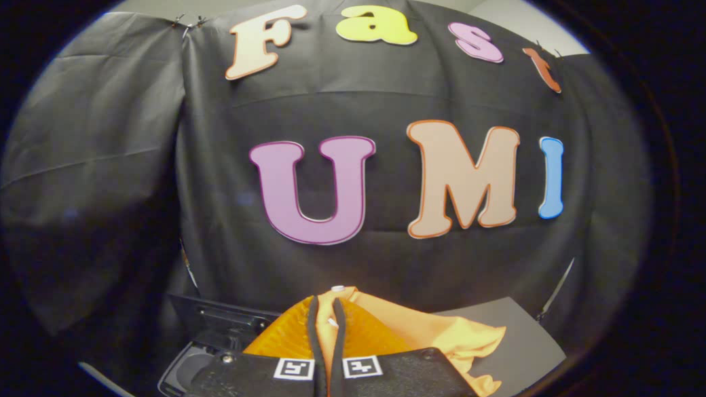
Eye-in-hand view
spatial distance the surface at (264, 284) to the surface at (468, 182):
0.640 metres
the surface at (249, 136)/the surface at (264, 284) closer to camera:
the surface at (249, 136)
camera range to the surface at (468, 182):
0.480 metres
depth reading for the surface at (404, 218):
0.509 metres
the surface at (476, 236) depth:
0.508 metres
range the surface at (266, 151) to the surface at (476, 236):
0.583 metres
